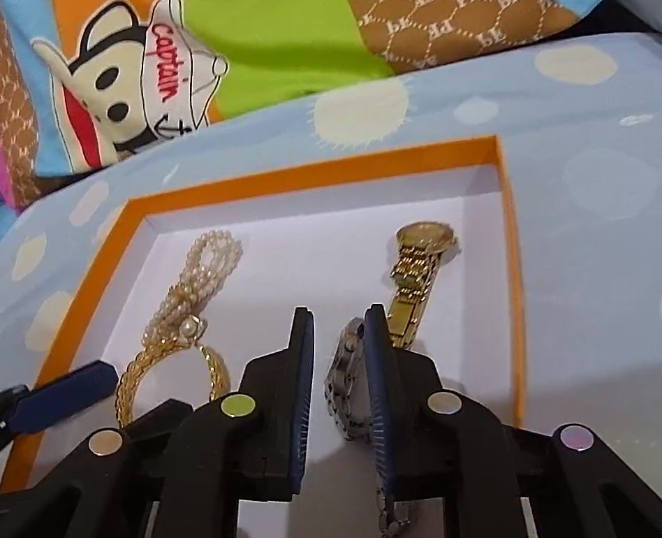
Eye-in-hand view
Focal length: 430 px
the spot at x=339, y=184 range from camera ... 19.3 cm
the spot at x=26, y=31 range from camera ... 31.7 cm
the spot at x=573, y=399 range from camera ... 11.9 cm
